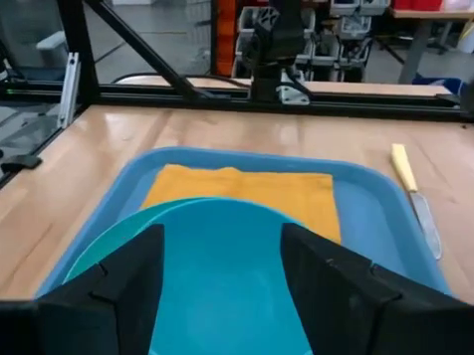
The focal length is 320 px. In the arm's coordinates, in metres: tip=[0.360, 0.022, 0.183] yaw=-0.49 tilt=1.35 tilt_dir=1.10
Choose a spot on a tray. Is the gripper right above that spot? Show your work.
Tray: at (382, 235)
Spot straight below the gripper: below the picture
Offset right in the picture ≈ 0.192 m
Offset up in the picture ≈ 0.183 m
Picture right, in the arm's axes = (cos(yaw), sin(yaw)) = (cos(-0.49), sin(-0.49)) = (0.882, -0.471)
Picture up, in the arm's axes = (-sin(yaw), cos(yaw)) = (0.471, 0.882)
Move = offset right × picture right + offset up × picture up = 0.192 × (0.882, -0.471) + 0.183 × (0.471, 0.882) = (0.256, 0.071) m
New position = tip + move = (0.360, 0.022) + (0.256, 0.071) = (0.616, 0.093) m
Length of the move = √(0.256² + 0.071²) = 0.266 m
Lined up (within 0.02 m)? 0.266 ≥ 0.02, so no
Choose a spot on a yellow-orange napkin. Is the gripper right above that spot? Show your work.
Yellow-orange napkin: at (296, 193)
Spot straight below the gripper: below the picture
Offset right in the picture ≈ 0.110 m
Offset up in the picture ≈ 0.244 m
Picture right, in the arm's axes = (cos(yaw), sin(yaw)) = (cos(-0.49), sin(-0.49)) = (0.882, -0.471)
Picture up, in the arm's axes = (-sin(yaw), cos(yaw)) = (0.471, 0.882)
Move = offset right × picture right + offset up × picture up = 0.110 × (0.882, -0.471) + 0.244 × (0.471, 0.882) = (0.212, 0.163) m
New position = tip + move = (0.360, 0.022) + (0.212, 0.163) = (0.572, 0.185) m
Length of the move = √(0.212² + 0.163²) = 0.267 m
Lined up (within 0.02 m)? 0.267 ≥ 0.02, so no
